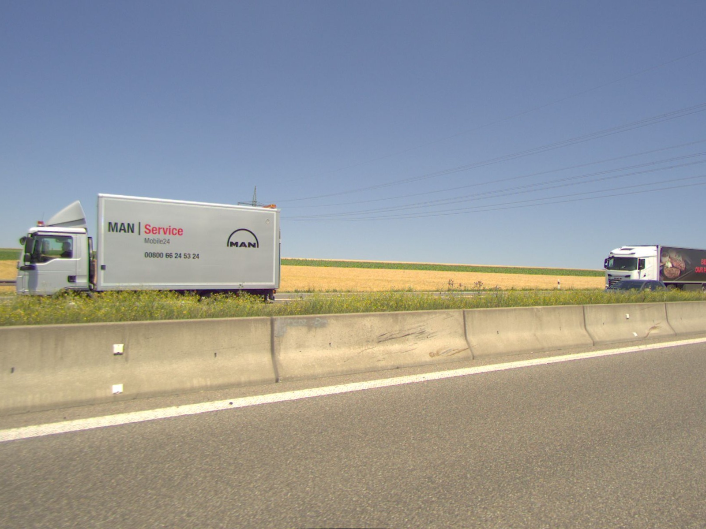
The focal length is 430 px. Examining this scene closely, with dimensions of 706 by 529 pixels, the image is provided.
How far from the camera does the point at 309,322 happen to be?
6054 mm

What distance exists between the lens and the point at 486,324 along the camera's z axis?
788 cm

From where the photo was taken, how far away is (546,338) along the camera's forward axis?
28.0ft

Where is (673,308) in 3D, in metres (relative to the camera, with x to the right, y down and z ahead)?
(8.39, 1.11, 11.50)

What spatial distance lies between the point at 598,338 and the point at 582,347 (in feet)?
4.34

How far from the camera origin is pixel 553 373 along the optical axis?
20.8ft

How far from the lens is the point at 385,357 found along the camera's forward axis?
6.49 meters

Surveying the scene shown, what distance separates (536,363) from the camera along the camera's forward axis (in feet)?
22.6

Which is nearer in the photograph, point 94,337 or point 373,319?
point 94,337

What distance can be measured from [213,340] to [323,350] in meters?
1.52

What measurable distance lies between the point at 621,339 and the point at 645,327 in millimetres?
1377

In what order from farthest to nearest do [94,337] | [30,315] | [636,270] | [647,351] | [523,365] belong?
[636,270]
[647,351]
[523,365]
[30,315]
[94,337]

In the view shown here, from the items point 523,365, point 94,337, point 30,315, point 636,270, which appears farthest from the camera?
point 636,270

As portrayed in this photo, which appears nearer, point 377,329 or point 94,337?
point 94,337

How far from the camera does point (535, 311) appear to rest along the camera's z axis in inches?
340

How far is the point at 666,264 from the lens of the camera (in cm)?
3606

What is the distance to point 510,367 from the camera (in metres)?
6.55

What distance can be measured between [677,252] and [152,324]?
43.5 meters

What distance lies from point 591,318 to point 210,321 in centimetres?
821

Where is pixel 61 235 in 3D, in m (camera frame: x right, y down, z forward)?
(-7.69, -0.74, 11.34)

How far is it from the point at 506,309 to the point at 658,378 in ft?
8.52

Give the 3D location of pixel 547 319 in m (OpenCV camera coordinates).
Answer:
(3.90, 1.07, 8.77)

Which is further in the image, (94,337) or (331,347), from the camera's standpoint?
(331,347)
